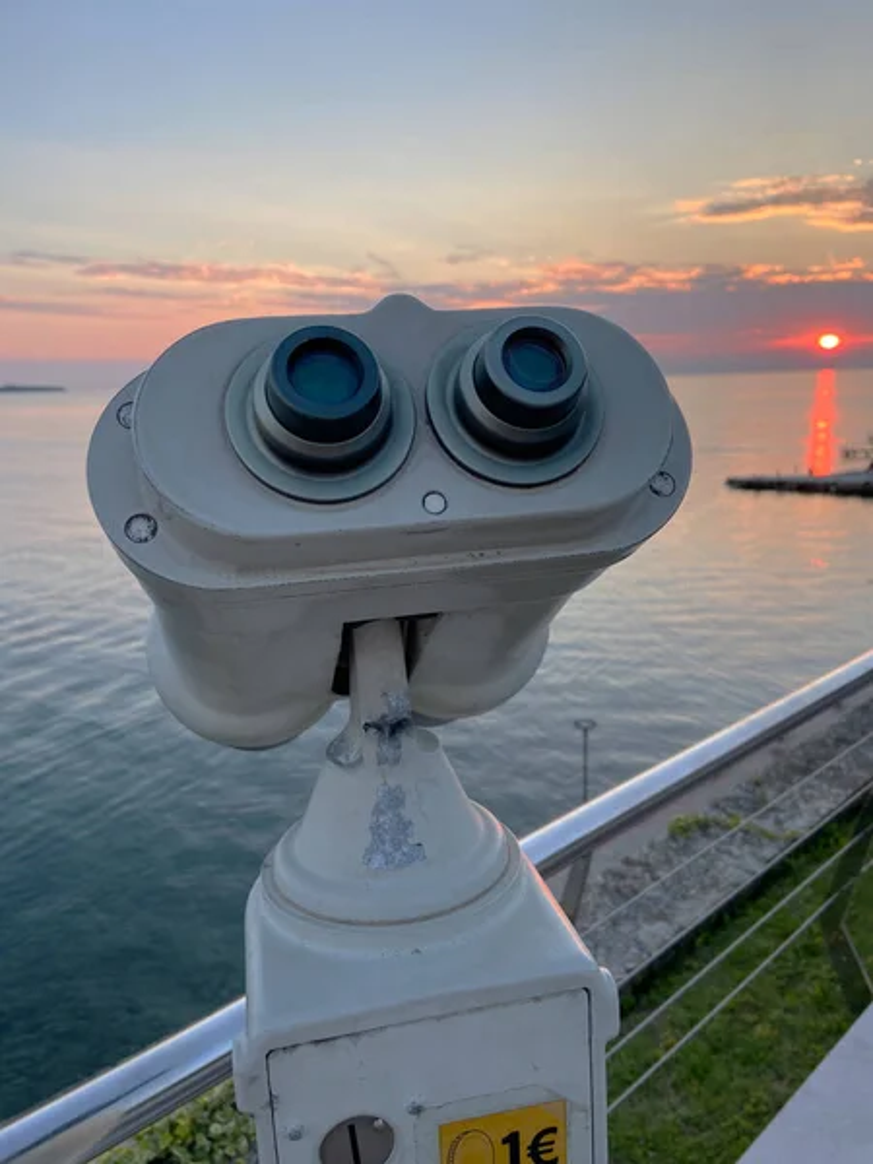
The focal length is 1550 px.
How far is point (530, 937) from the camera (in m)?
0.552
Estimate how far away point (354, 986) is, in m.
0.531
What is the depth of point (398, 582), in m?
0.517
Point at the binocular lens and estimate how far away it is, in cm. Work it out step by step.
Position in the image: (524, 388)
Opposite edges: (501, 454), (549, 321)
Span in the image = sqrt((549 - 501)^2 + (454 - 321)^2) = 141 px
Physical span ≈ 4.6 cm
Distance from the camera = focal length * physical span / span in the image = 1550 * 4.6 / 141 = 50.6 cm
